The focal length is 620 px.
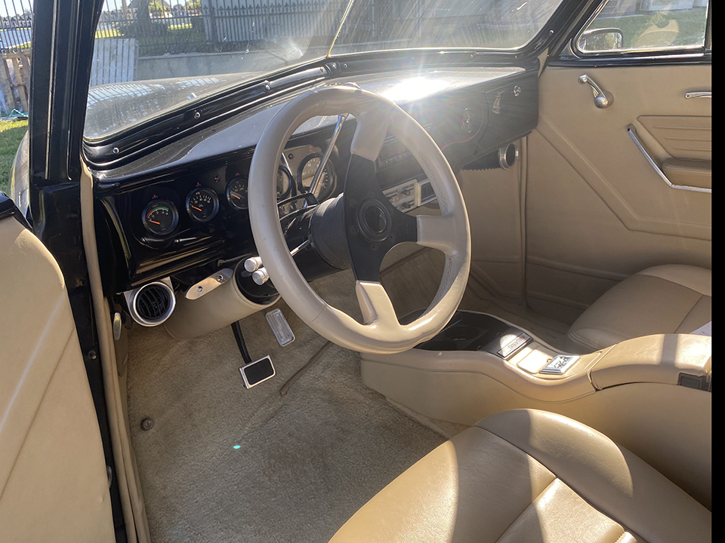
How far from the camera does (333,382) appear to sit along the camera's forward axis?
2.21 m

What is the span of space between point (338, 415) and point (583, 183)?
1257mm

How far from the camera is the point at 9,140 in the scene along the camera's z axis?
1.43m

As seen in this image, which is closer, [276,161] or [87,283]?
[276,161]

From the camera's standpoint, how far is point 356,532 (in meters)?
1.11

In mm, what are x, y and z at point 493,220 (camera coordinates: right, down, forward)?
(551, -215, 2627)

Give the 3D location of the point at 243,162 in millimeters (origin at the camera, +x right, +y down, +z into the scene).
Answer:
(-292, -267, 1498)

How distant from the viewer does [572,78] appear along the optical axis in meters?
2.28

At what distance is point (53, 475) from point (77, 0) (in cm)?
89

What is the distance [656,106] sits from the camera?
7.04 ft

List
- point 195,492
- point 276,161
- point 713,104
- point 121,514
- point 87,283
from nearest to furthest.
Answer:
point 713,104, point 276,161, point 87,283, point 121,514, point 195,492

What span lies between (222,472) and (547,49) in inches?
74.4

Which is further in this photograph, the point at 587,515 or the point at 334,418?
the point at 334,418

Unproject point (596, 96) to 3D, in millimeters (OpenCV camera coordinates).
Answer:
(829, -622, 2222)

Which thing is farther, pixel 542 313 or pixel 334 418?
pixel 542 313

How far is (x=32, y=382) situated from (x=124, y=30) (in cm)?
76

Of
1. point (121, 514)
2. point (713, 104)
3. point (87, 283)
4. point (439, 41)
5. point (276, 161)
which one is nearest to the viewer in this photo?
point (713, 104)

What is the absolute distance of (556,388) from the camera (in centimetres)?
151

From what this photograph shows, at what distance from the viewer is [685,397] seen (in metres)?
1.23

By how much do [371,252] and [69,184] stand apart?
62cm

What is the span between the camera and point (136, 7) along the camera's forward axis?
1.31m

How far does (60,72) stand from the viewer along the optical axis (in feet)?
3.55

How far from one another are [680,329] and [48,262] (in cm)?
168
